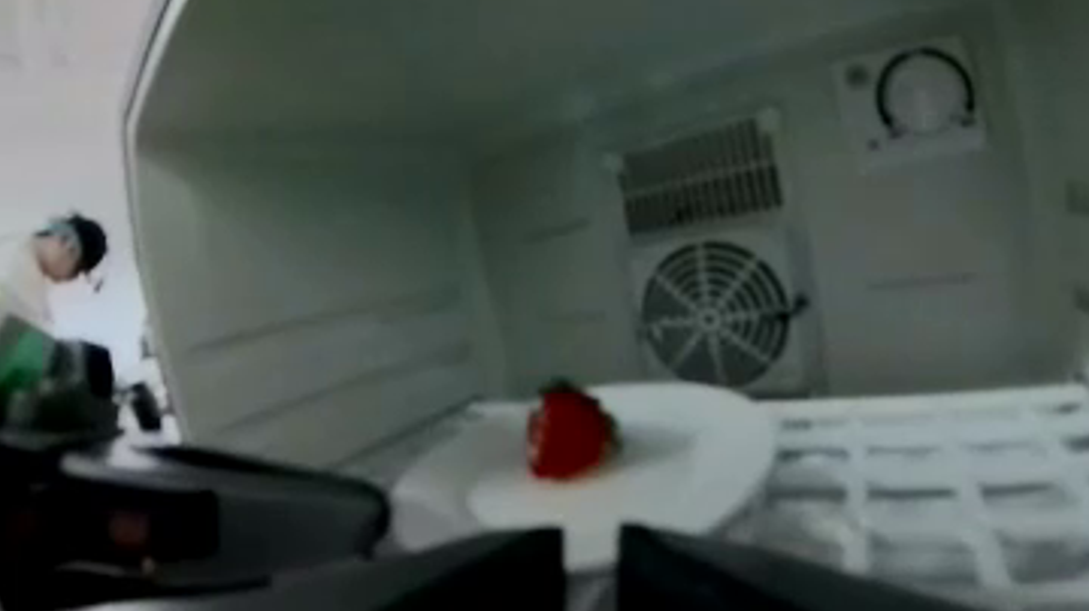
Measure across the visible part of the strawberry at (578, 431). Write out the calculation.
Actual size ~ 3.6 cm
Endpoints: (527, 431), (615, 431)
Apparent size = 615 - 527 = 88 px
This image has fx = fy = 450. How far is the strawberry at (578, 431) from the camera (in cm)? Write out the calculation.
Depth = focal length * actual size / apparent size = 450 * 3.6 / 88 = 18.4 cm
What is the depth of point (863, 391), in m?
0.22
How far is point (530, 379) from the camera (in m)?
0.33
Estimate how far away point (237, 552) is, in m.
0.10
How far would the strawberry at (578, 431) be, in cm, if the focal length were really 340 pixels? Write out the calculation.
Depth = focal length * actual size / apparent size = 340 * 3.6 / 88 = 13.9 cm
